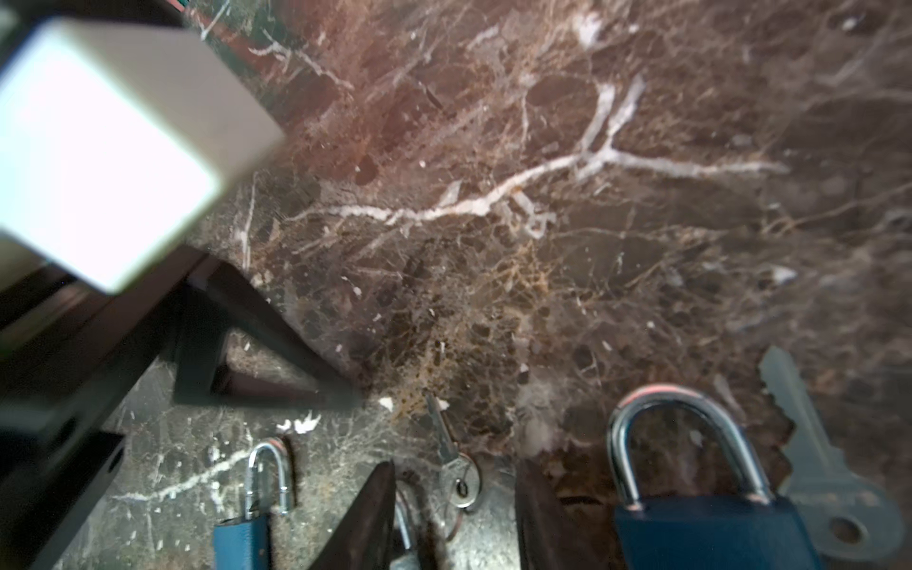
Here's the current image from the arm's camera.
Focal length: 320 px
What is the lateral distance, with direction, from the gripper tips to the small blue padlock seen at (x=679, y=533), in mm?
Looks like 53 millimeters right.

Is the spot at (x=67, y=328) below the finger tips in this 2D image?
No.

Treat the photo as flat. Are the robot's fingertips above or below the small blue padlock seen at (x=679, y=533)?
The robot's fingertips appear above the small blue padlock seen at (x=679, y=533) in the photo.

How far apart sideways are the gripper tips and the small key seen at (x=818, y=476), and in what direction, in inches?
Around 3.3 inches right.

